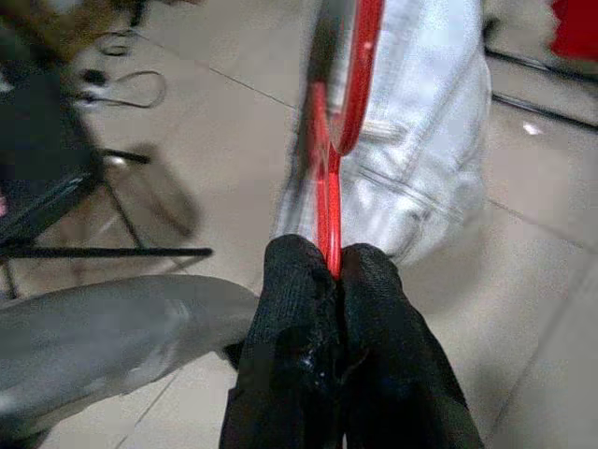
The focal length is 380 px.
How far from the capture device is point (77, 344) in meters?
0.29

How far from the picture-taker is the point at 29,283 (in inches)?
43.44

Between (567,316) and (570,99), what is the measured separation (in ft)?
1.81

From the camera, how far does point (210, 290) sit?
0.44 meters

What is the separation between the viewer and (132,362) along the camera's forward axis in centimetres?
33.0

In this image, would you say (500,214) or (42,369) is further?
(500,214)

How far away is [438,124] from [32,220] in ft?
2.26

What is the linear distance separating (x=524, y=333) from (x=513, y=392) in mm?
113

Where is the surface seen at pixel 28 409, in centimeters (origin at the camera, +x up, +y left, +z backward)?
(-12.8, 18.3, -25.6)

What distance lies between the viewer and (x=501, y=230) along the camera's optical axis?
0.83 m

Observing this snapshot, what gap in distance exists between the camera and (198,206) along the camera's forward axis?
1005 millimetres

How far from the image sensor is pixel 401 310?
0.07 m

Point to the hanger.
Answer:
(335, 158)

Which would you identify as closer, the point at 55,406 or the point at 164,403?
the point at 55,406

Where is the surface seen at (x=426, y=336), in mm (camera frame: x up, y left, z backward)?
(-21, -23, -68)

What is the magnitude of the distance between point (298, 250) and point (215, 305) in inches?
14.64

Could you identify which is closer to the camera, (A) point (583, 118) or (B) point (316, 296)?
(B) point (316, 296)

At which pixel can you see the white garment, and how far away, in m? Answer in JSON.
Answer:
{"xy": [420, 141], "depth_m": 0.269}

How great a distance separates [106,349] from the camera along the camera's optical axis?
310 millimetres
